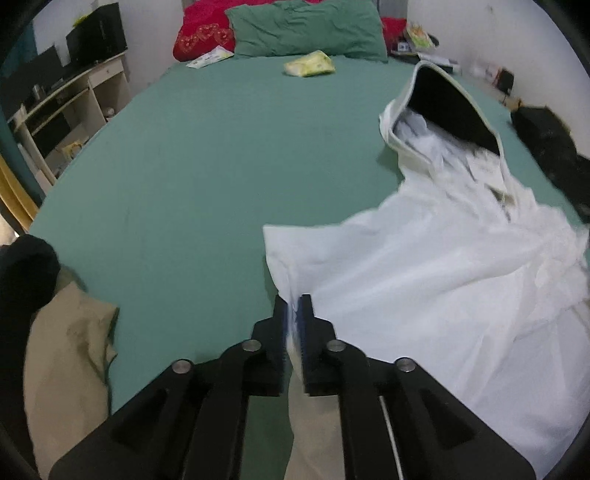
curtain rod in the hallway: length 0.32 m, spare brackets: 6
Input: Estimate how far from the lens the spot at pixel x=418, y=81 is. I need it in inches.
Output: 8.2
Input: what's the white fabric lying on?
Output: A bed with a green sheet.
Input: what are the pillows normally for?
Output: They support the head while someone sleeps or rests.
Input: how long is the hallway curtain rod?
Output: The hallway curtain rod is 0.32 m long.
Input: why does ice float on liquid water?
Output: Ice is less dense than liquid water because its molecules spread out into an open crystal structure when it freezes.
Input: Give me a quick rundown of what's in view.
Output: A black two-jaw gripper reaches in from the bottom, right at the edge of a big piece of white fabric. Green and red pillows and a small yellowish packet are at the far end, with dark and beige fabric at the lower left. A pale shelf unit with dark items on it stands at the upper left.
